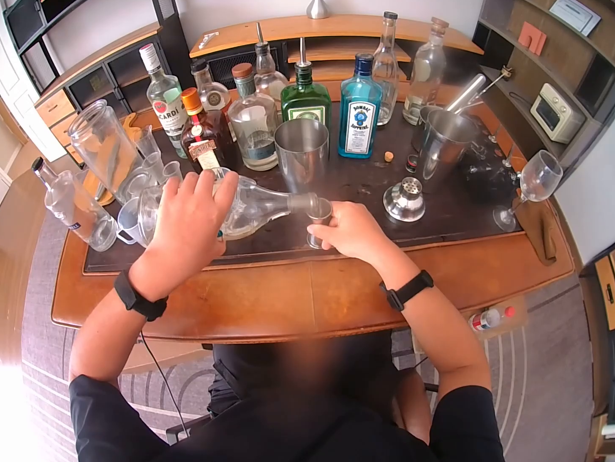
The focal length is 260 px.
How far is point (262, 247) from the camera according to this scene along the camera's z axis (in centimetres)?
46.1

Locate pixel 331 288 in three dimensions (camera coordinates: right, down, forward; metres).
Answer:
(0.039, 0.093, 0.414)

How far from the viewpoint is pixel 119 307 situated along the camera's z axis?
219 millimetres

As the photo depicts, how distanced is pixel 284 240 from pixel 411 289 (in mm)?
240

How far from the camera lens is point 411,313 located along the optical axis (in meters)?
0.32

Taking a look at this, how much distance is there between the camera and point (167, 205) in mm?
259

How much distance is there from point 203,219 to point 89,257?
467mm

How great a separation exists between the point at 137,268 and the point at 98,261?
0.39m

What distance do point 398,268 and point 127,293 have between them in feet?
1.09

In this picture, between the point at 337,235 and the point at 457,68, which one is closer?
the point at 337,235

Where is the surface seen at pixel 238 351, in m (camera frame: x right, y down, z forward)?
(-0.156, 0.269, 0.526)

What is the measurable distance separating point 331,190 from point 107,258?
0.54 m

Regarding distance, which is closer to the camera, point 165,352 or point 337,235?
point 337,235

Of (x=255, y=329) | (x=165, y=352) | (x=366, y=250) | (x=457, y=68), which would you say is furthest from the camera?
(x=457, y=68)

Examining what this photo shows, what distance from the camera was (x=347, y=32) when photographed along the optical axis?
1124 millimetres

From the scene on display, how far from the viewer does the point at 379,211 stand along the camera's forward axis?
49.8 centimetres

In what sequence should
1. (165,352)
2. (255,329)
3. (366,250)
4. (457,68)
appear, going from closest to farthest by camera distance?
(366,250) < (255,329) < (165,352) < (457,68)

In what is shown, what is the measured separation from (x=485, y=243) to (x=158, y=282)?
0.56m

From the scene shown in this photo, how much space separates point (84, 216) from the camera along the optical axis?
437 millimetres

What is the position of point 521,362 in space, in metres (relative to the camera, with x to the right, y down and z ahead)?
(1.088, 0.670, 0.854)

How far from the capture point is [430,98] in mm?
530

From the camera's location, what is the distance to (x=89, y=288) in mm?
426
